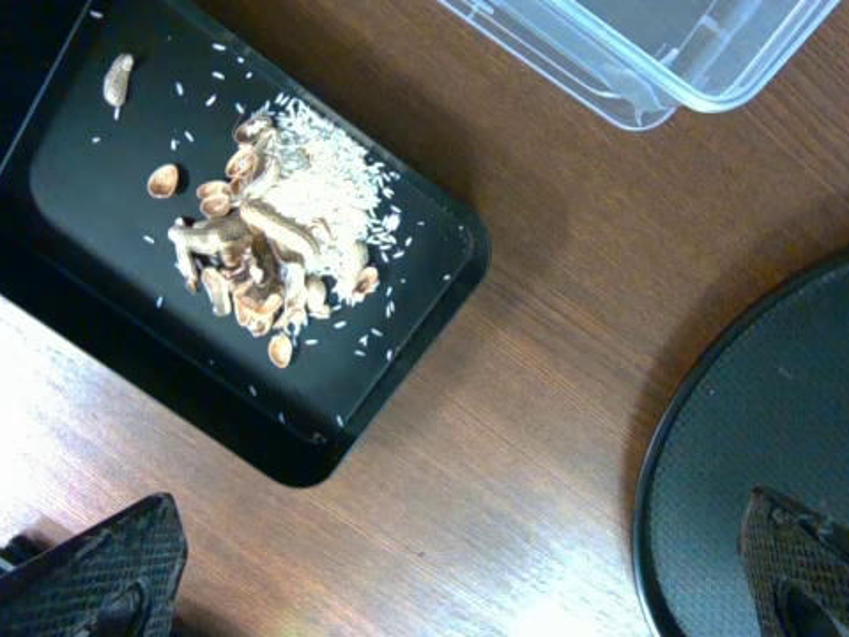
is the black tray at (30, 206) on the gripper's right side
No.
What advance is still needed to bring the fingertips level with the black tray at (30, 206), in centimetres? Roughly is fine. Say it as you would aloud.
Twenty-six centimetres.
